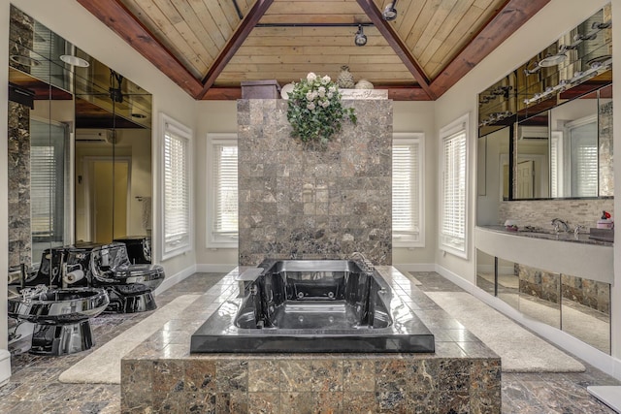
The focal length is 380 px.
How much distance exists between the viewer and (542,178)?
3438 millimetres

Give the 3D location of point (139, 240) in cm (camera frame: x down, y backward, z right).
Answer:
(37, -409, -185)

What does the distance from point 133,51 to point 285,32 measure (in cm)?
192

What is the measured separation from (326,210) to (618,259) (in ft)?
8.34

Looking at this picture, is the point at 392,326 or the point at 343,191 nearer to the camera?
the point at 392,326

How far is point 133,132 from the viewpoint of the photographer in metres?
3.99

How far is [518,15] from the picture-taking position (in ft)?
11.2

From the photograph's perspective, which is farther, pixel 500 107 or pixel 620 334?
pixel 500 107

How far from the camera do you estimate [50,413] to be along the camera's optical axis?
1.95m

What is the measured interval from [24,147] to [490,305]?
4319mm

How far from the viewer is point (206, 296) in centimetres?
257

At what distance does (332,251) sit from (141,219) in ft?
6.94

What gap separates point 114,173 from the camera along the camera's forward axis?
3.71 m

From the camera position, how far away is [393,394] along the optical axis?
1.59 metres

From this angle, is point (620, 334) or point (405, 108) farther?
point (405, 108)

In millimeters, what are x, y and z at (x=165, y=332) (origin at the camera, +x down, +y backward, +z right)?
(631, -1912, -732)

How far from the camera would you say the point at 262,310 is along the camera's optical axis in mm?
2773

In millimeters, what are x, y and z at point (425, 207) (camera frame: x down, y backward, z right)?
(15, -5875, 1782)

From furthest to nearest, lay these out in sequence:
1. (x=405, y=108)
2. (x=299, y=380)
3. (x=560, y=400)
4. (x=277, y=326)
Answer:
(x=405, y=108), (x=277, y=326), (x=560, y=400), (x=299, y=380)

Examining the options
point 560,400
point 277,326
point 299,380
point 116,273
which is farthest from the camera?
point 116,273

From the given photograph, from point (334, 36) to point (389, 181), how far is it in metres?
2.20

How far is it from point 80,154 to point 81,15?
1152 mm

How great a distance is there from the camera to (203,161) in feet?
19.2
